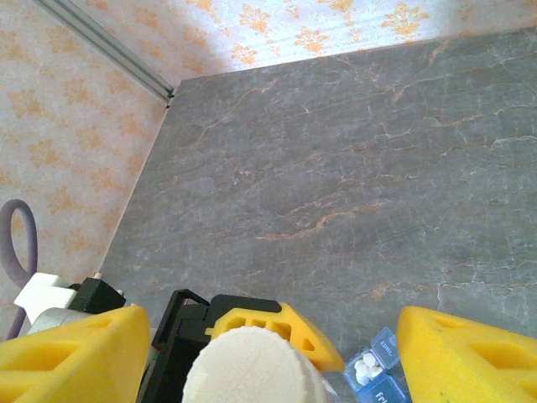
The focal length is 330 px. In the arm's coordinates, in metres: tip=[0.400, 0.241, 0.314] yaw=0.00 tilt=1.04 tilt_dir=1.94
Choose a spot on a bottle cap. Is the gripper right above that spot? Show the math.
Bottle cap: at (251, 369)
Spot straight below the gripper: (434, 354)
Error right in the image: about -0.013 m
Error up in the image: about -0.012 m
Image right, in the arm's axes = (cos(yaw), sin(yaw)) = (cos(0.00), sin(0.00)) = (1.000, 0.000)
Image up, in the arm's axes = (-sin(yaw), cos(yaw)) = (0.000, 1.000)
Move = error right * image right + error up * image up = -0.013 * (1.000, 0.000) + (-0.012) * (0.000, 1.000) = (-0.013, -0.012) m
New position = tip + move = (0.400, 0.241) + (-0.013, -0.012) = (0.387, 0.229) m
Distance to move = sqrt((-0.013)^2 + (-0.012)^2) = 0.018 m
Lined up (within 0.02 m)? 0.018 < 0.02, so yes
